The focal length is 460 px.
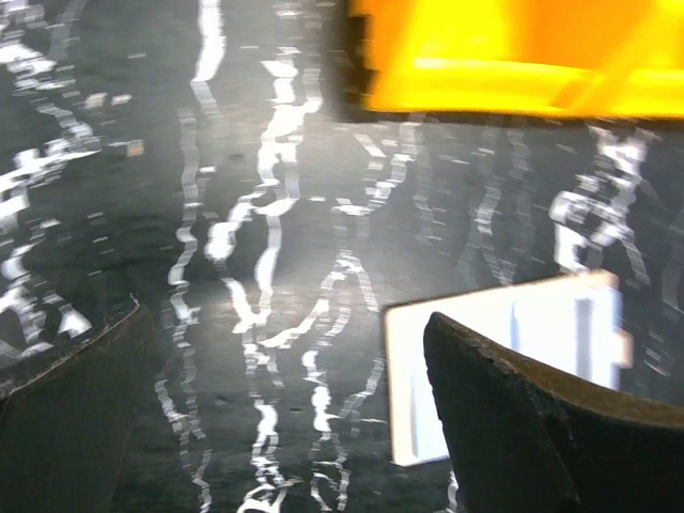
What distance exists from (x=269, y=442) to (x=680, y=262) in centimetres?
30.3

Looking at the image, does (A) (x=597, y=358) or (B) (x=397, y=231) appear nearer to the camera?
(B) (x=397, y=231)

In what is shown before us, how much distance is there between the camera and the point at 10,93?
20.0 centimetres

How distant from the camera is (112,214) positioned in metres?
0.22

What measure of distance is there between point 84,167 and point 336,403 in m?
0.19

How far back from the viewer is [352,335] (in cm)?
27.4

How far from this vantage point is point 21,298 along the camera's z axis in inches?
8.46

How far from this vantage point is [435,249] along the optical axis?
0.28 metres

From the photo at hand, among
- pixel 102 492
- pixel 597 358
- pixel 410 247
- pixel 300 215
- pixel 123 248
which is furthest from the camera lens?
pixel 597 358

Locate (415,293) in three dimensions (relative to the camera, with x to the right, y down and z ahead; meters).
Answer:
(0.043, 0.022, 0.282)

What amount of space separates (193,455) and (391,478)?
0.13 m

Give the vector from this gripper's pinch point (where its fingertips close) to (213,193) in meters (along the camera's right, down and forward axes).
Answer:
(-0.049, -0.052, 0.089)

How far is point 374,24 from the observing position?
23.3 cm

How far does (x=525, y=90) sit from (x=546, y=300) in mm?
133

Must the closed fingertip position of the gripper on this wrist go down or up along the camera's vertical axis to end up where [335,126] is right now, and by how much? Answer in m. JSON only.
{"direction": "up", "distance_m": 0.089}

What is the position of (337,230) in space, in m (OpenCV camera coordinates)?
(-0.003, -0.015, 0.261)

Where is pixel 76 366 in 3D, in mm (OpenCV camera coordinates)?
(-55, 23, 91)

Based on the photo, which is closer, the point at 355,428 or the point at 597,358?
the point at 355,428

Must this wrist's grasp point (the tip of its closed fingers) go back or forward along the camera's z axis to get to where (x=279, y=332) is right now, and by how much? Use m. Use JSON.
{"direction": "forward", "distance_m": 0.112}

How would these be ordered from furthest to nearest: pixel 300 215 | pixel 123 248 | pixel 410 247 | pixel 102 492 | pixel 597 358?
pixel 597 358 > pixel 410 247 > pixel 300 215 > pixel 123 248 > pixel 102 492

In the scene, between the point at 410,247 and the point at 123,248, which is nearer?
the point at 123,248

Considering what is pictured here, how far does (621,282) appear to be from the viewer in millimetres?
329

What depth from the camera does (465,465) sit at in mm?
114

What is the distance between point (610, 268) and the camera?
1.063 ft

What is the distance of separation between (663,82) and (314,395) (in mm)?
249

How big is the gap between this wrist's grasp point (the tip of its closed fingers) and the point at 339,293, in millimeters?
120

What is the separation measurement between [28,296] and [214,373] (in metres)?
0.10
